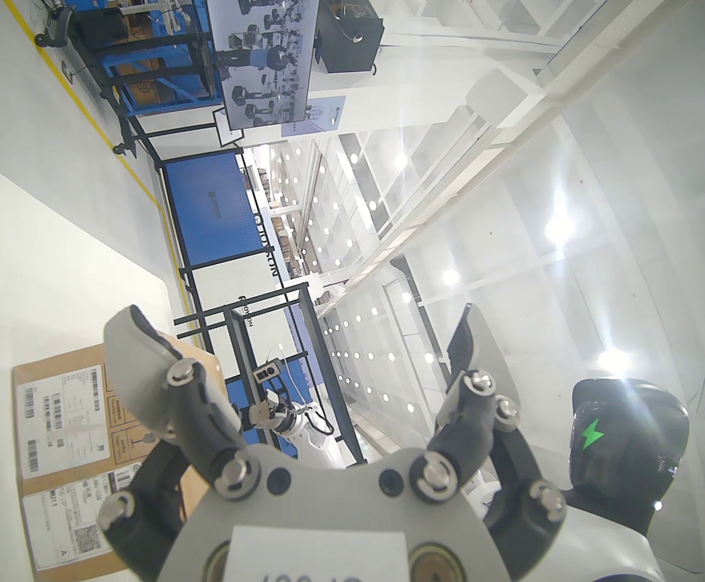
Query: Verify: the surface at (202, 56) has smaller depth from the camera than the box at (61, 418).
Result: no
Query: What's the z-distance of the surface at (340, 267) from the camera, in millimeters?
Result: 6518 mm from the camera.
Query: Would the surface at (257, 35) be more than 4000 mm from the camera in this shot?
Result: no
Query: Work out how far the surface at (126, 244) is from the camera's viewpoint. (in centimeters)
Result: I'd estimate 207.0 cm.
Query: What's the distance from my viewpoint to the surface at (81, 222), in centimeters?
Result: Around 152.7 cm.
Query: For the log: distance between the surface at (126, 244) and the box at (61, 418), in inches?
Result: Roughly 93.2 in in a straight line.
